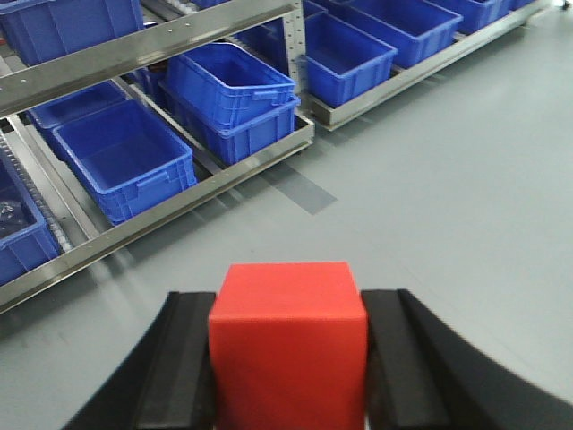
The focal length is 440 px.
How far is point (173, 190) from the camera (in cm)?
148.3
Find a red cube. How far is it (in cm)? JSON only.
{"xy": [289, 322], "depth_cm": 9.3}
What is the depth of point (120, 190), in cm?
134.5
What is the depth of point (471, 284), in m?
1.354
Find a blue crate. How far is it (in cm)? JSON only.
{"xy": [132, 163], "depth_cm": 165.2}
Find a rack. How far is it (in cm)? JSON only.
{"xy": [88, 239], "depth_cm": 151.3}
